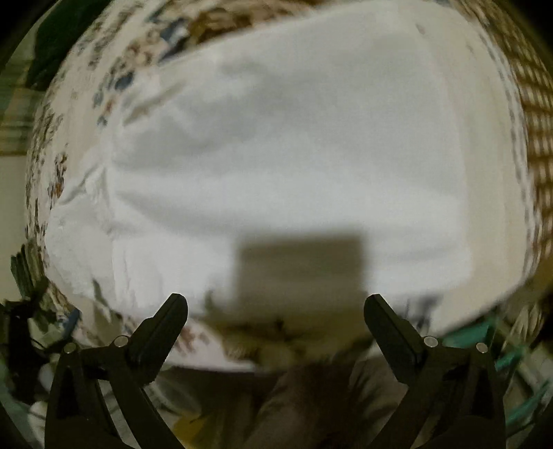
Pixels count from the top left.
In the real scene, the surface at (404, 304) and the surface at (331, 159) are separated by 138 mm, point to point.
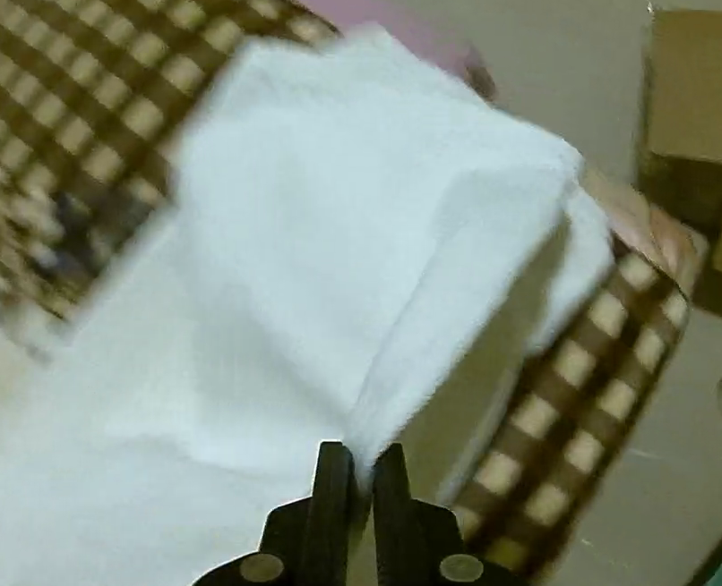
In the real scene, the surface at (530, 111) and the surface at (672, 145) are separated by 207 mm, point to point.
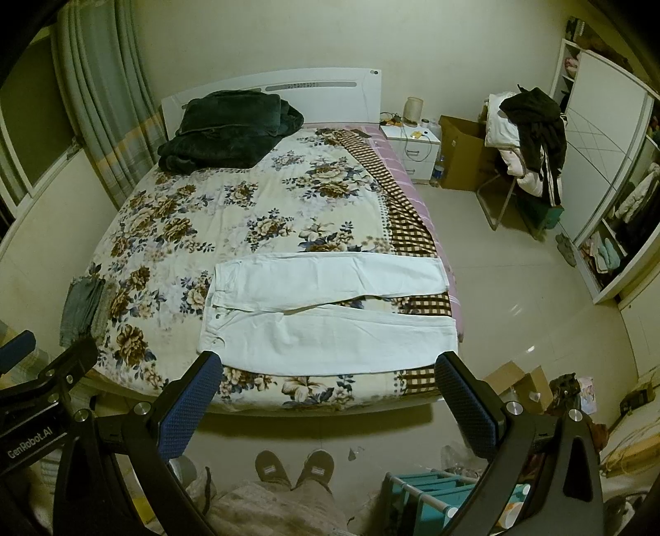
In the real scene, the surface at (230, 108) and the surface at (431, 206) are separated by 1677 mm, point to point.
